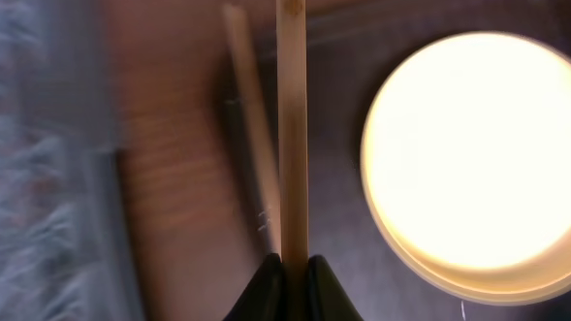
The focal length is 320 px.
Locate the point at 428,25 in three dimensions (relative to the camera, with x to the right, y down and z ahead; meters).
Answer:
(0.112, -0.106, 0.242)

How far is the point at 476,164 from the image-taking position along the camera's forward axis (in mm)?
229

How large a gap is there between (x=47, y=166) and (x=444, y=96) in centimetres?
29.8

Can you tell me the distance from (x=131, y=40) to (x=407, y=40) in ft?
0.72

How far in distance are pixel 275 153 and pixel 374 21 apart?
0.13 meters

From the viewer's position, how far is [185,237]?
0.23 meters

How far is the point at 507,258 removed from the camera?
0.727 ft

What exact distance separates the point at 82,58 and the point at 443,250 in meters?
0.31

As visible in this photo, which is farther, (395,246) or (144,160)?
(144,160)

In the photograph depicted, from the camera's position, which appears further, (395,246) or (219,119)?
(219,119)

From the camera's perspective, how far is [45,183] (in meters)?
0.23

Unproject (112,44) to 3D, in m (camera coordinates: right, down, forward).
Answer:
(-0.137, -0.092, 0.252)

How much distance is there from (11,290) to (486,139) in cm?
35.7

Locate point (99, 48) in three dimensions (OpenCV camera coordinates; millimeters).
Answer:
(-146, -88, 249)

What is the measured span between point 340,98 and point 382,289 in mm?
144

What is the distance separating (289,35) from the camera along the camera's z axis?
0.09 metres

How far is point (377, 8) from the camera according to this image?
0.24m

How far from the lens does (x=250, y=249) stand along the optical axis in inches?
9.04

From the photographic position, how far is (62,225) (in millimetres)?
229

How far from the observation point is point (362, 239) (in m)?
0.23
